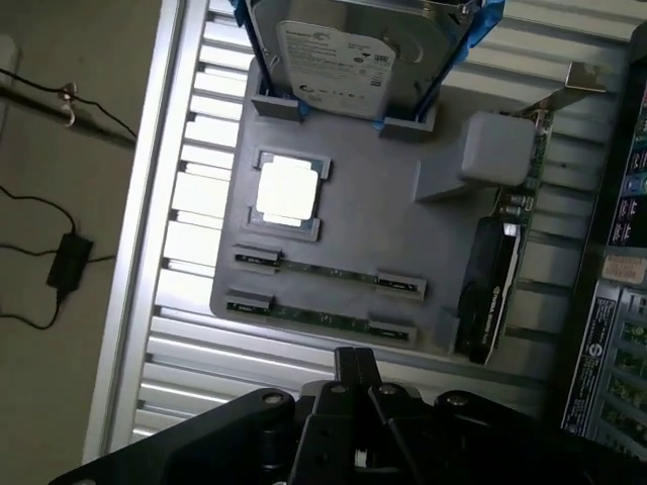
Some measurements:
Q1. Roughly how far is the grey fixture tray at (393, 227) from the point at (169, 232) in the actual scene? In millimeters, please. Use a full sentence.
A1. Going straight from the grey fixture tray at (393, 227) to the point at (169, 232) covers 180 millimeters.

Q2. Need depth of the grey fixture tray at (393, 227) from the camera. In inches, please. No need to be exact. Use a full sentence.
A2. The distance between the lens and the grey fixture tray at (393, 227) is 12 inches.

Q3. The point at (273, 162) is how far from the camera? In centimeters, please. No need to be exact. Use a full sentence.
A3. The estimated depth of the point at (273, 162) from the camera is 30 centimeters.

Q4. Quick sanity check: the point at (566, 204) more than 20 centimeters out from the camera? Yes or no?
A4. yes

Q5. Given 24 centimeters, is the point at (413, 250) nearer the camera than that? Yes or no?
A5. no

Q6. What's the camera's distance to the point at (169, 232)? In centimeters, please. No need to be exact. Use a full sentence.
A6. Looking through the camera, the point at (169, 232) is about 32 centimeters away.

